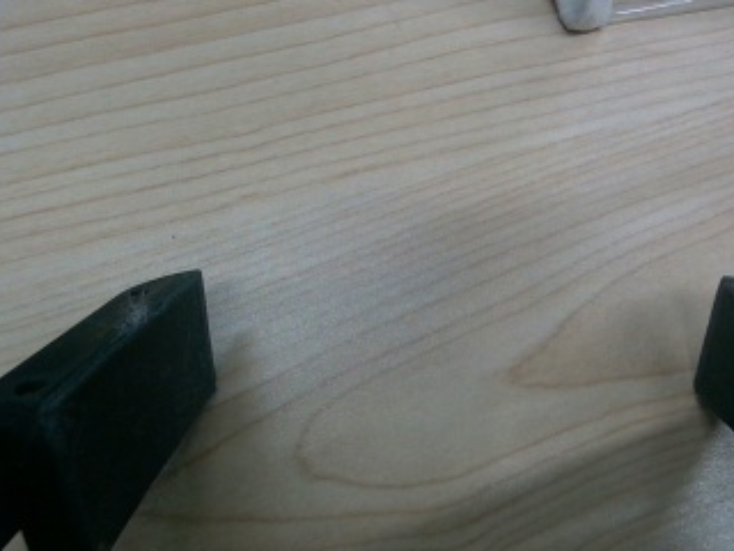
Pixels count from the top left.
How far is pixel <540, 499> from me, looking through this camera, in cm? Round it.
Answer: 9
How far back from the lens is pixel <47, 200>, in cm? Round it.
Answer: 13
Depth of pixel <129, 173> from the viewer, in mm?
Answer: 129
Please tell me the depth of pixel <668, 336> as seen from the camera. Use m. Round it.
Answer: 0.10
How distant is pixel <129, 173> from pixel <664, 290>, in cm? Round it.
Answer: 13
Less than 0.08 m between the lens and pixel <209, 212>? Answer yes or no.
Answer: No.
